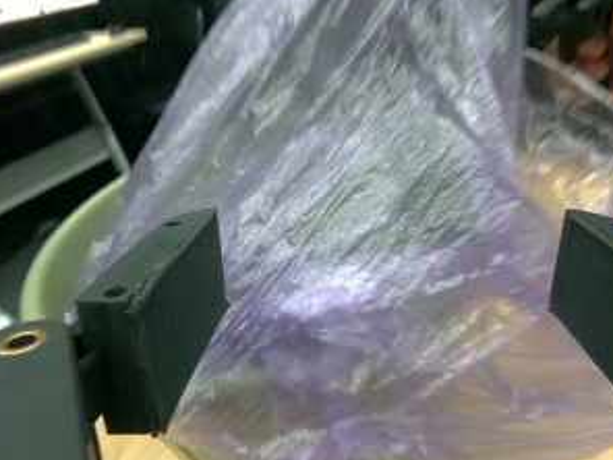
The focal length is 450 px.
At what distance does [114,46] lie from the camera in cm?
165.0

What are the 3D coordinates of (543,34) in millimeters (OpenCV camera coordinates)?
(144, -119, 259)

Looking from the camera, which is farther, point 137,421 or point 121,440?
point 121,440

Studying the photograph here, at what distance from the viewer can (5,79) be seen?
1437 mm

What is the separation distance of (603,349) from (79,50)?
73.46 inches

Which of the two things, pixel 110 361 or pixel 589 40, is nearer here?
pixel 110 361

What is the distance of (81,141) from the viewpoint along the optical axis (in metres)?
2.06

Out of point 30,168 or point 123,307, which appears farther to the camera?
point 30,168

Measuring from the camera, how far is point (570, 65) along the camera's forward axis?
27.6 cm

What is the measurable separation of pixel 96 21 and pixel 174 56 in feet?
1.32

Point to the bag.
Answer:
(380, 189)

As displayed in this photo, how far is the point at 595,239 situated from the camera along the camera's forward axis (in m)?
0.09

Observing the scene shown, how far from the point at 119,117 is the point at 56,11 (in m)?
0.46

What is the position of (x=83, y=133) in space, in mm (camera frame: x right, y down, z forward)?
(-965, -421, 2064)

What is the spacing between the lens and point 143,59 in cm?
223.0

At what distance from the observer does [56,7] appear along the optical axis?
1832 mm

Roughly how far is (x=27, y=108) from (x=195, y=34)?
0.75 metres

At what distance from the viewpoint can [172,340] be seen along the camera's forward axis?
82 mm
